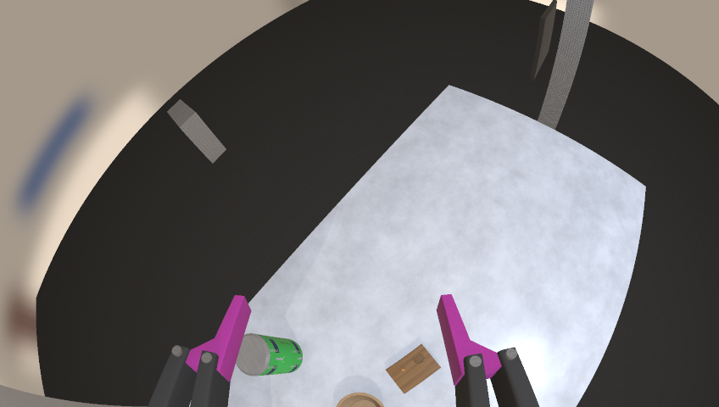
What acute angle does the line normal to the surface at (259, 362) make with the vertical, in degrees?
1 degree
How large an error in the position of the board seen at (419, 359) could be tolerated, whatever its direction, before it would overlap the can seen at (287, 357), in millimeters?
149 mm
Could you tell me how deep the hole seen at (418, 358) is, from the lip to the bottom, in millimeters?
9 mm
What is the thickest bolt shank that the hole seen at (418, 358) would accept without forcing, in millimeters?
18 mm
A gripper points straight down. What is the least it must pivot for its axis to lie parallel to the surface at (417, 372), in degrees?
90 degrees
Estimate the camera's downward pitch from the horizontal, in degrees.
57 degrees
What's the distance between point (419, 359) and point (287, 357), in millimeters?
210 mm
